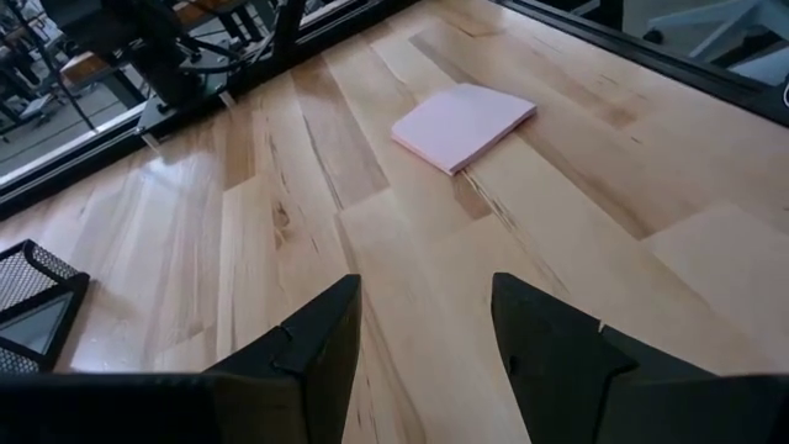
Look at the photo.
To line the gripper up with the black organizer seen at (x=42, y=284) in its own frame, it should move 299 mm to the left and 99 mm down.
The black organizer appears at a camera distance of 321 mm.
